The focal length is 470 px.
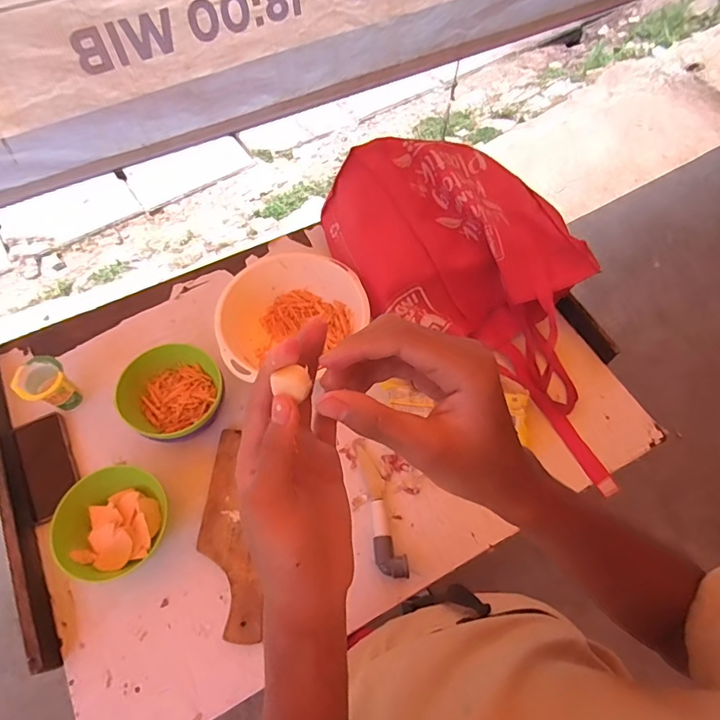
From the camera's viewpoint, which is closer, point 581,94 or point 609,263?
point 609,263

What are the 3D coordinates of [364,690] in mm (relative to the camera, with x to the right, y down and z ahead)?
(4, 274, 382)

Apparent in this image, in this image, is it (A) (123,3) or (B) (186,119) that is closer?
(A) (123,3)

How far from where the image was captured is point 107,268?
6.641 ft

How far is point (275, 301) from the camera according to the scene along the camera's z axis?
2.860 feet

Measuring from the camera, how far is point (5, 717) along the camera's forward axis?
3.940 feet

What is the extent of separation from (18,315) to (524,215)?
1946mm

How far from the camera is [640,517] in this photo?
1.417m

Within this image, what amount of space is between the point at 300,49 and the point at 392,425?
119.6cm

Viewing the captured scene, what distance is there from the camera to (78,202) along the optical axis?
91.98 inches

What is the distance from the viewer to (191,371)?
2.512ft

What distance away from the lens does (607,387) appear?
2.666 feet

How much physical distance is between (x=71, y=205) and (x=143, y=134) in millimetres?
1562

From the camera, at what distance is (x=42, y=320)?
5.879 ft

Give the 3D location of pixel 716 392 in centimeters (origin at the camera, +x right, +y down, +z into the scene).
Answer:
(128.9, 11.8, 167.3)

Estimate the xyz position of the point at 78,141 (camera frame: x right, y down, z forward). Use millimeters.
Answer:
(-609, -474, 1037)

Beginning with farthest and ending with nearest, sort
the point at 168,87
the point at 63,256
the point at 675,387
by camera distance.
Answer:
the point at 63,256 > the point at 675,387 > the point at 168,87

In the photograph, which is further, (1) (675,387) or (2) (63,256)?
(2) (63,256)

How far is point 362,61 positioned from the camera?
1230 mm

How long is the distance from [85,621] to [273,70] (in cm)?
118.1

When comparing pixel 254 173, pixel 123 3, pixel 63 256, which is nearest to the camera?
pixel 123 3

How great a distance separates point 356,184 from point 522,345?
402 mm

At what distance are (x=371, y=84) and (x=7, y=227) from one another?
1935 mm
